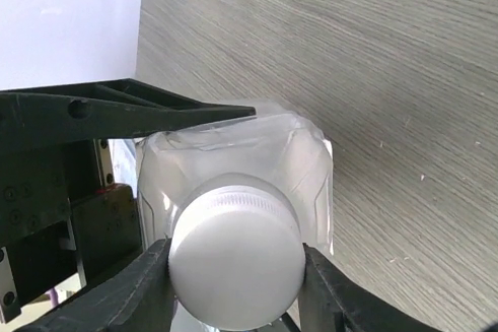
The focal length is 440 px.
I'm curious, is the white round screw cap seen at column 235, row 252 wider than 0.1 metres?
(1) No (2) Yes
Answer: (1) No
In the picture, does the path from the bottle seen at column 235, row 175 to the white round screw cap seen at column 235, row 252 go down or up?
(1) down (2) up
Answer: (1) down
